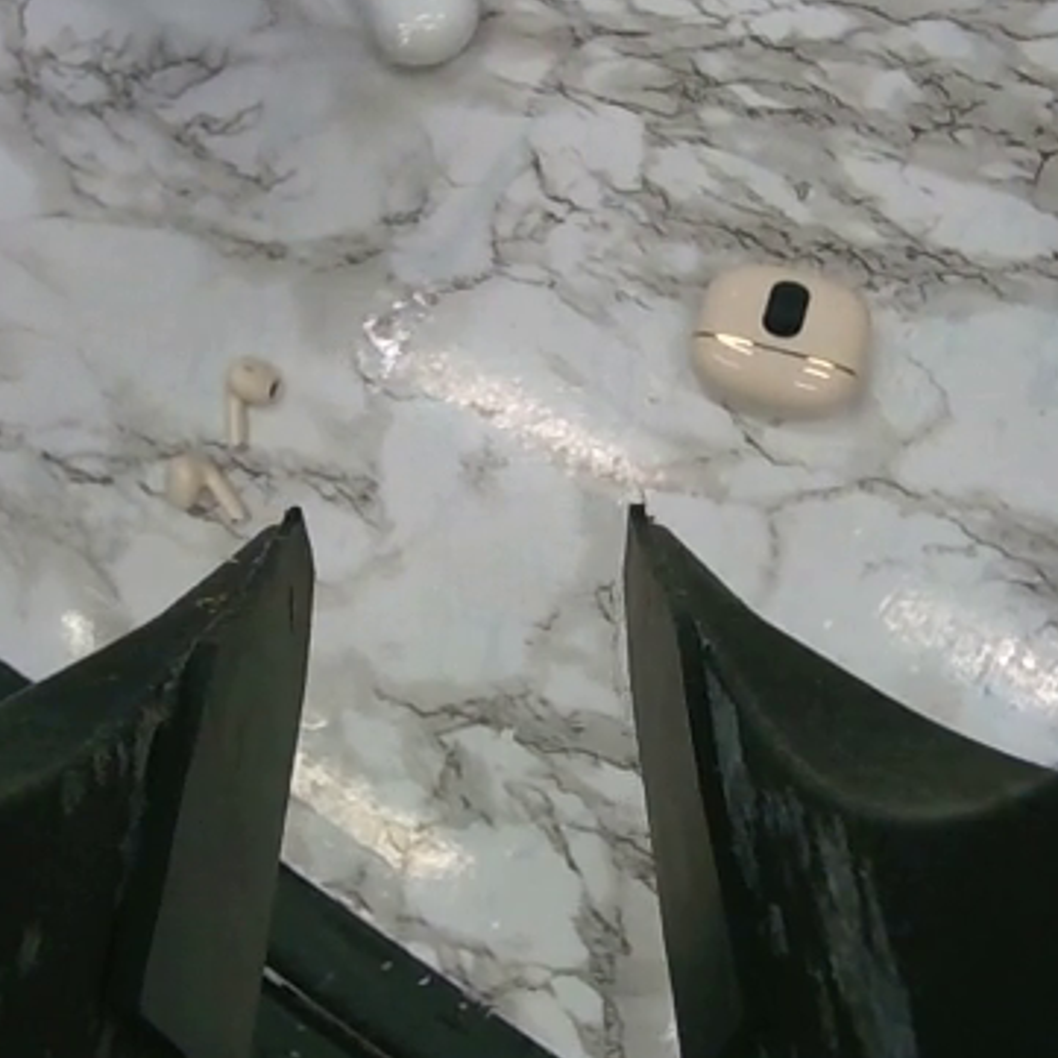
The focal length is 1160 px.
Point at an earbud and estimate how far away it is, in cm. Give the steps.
Pixel: (194, 473)
Edges: (165, 474), (235, 494)
Span in pixels = √((235 − 165)² + (494 − 474)²) = 73 px
Real span ≈ 2.5 cm
Depth = focal length × real span / span in pixels = 1160 × 2.5 / 73 = 39.7 cm
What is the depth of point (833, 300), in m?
0.35
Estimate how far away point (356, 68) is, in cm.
42.7
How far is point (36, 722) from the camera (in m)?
0.09
